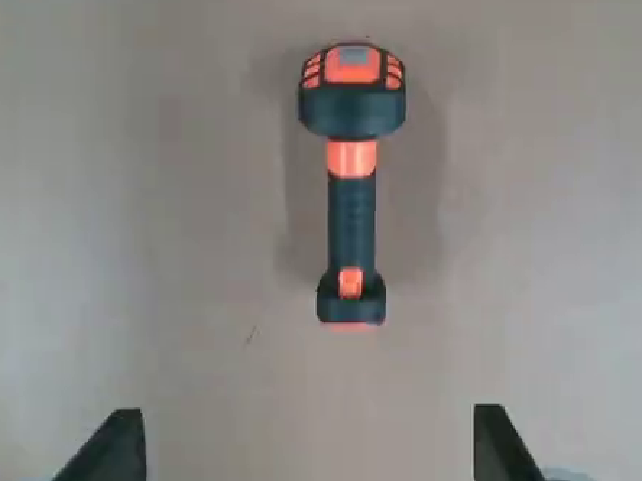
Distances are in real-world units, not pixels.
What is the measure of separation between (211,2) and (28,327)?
11.66 inches

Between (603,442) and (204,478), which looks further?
(204,478)

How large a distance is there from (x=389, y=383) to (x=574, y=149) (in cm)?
22.8

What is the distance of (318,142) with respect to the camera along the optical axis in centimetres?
41.6

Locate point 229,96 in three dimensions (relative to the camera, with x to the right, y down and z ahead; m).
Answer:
(-0.068, -0.108, 0.414)

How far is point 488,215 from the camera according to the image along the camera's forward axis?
16.36 inches

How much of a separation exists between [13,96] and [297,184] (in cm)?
22.6

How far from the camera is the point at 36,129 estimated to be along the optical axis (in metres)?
0.43

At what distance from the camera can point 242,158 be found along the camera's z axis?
0.42m

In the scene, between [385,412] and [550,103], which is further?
[385,412]

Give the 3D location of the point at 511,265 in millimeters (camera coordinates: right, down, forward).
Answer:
(145, 19, 421)

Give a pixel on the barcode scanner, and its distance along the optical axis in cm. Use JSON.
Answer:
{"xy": [350, 200], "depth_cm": 35.1}

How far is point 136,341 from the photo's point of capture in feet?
1.50

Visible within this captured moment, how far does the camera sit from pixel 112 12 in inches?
16.12

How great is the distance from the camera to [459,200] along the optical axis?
0.41 m

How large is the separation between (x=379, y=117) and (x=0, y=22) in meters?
0.30

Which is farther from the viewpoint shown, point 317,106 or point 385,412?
point 385,412

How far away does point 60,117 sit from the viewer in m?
0.43
